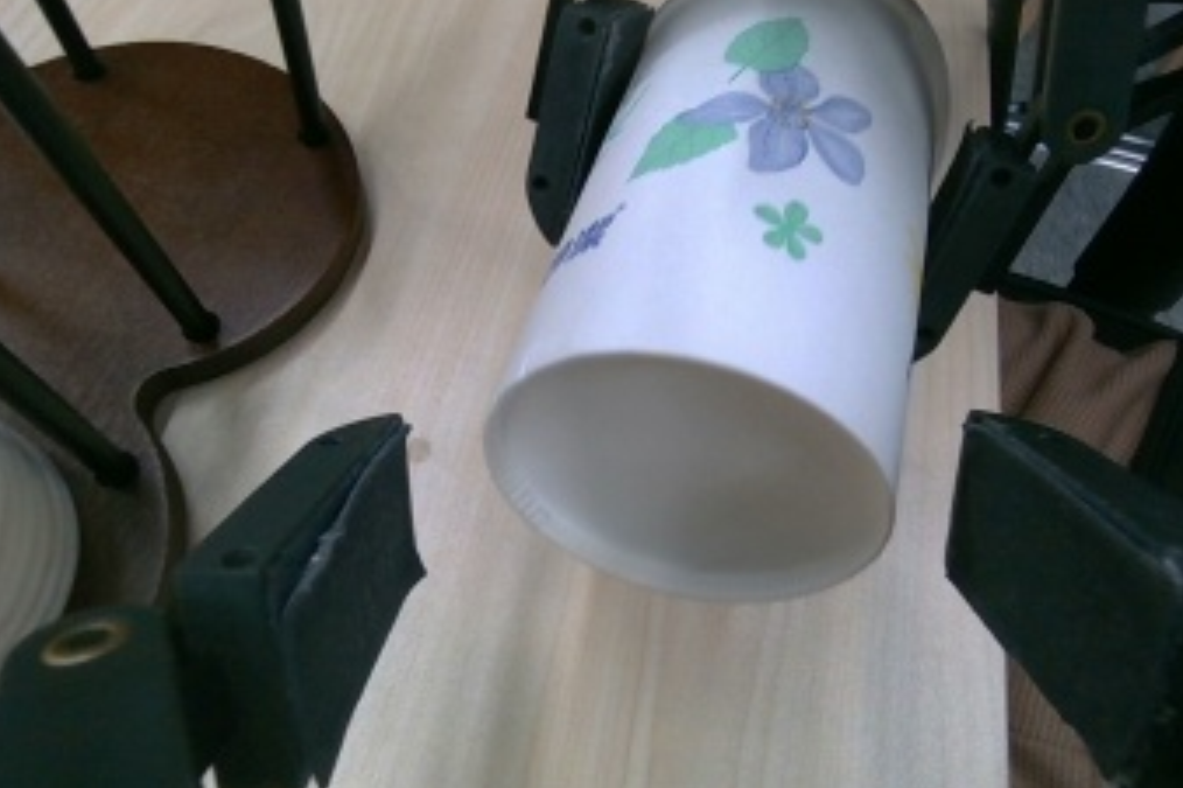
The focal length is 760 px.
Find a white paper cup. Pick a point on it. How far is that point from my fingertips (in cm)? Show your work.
Where the fingertips would meet: at (674, 460), depth ~ 11.4 cm
White paper cup: at (694, 429), depth ~ 9.1 cm
Ahead = object depth - fingertip depth = 9.1 - 11.4 = -2.3 cm
Right of the fingertips ~ 0.1 cm
Down from the fingertips ~ -0.5 cm
Distance = sqrt(ahead**2 + right**2 + down**2) = sqrt((-2.3)**2 + 0.1**2 + (-0.5)**2) = 2.4 cm
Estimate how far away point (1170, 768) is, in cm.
6.5
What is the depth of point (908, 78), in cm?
11.5
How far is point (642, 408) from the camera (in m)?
0.09
